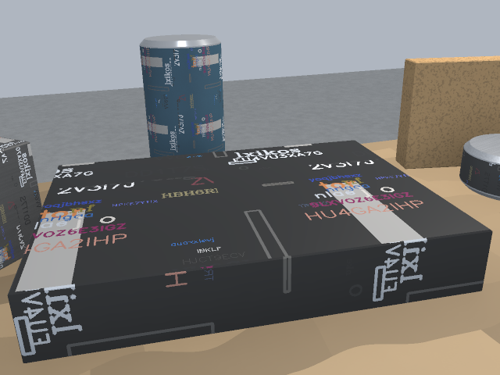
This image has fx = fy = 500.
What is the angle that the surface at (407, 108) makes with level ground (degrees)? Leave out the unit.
89

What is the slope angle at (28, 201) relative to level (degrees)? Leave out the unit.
90

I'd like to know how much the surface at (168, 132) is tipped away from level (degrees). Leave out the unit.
90

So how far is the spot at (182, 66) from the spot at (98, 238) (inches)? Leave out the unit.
6.9

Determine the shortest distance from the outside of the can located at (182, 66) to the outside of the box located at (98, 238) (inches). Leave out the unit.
0.7

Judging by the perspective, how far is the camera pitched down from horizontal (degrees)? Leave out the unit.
22

